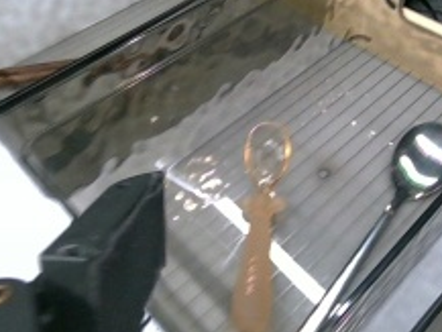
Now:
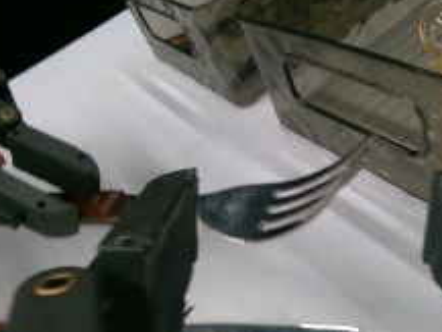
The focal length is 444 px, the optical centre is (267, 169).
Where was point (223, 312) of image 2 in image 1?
out of view
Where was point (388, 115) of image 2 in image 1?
[196, 251]
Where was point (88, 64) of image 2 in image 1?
out of view
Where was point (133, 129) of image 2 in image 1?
out of view
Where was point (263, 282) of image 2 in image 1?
out of view
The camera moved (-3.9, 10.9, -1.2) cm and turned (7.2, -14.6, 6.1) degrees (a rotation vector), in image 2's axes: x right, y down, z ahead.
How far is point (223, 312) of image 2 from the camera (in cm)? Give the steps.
Same point in image 1: out of view, so can't triangulate
Depth ≈ 20.1 cm
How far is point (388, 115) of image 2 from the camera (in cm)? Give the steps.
Same point in image 1: (196, 251)
Lens distortion: small
Corrected for the turn = (196, 251) rotated by (-7.2, 14.6, -6.1) degrees = (322, 311)
Disparity in y = 311 − 115 = 196 px
Pixels from centre = 311 − 169 = 142 px
Depth = (focal length × move down − pixels from centre × move ahead) / disparity = (444 × 10.9 − 142 × (-1.2)) / 196 = (4839.6 − (-170.4)) / 196 = 5010 / 196 = 25.6 cm
